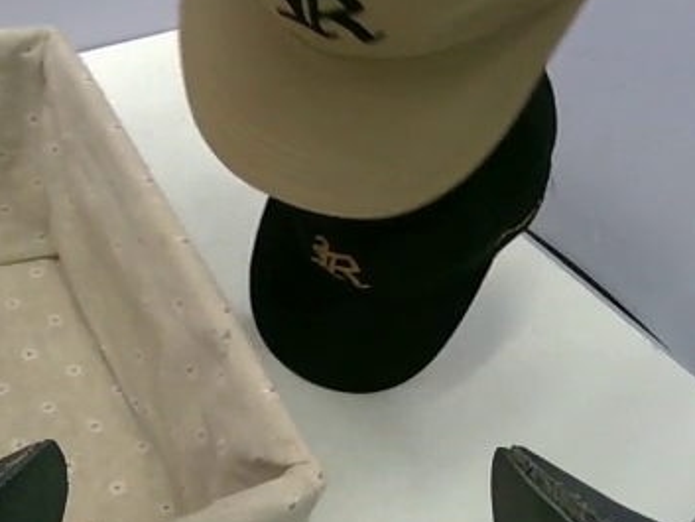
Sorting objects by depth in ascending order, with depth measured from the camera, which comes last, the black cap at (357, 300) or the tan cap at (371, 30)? the black cap
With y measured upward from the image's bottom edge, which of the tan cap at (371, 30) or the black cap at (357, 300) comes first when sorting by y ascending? the black cap
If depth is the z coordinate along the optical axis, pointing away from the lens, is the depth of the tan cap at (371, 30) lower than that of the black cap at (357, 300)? yes
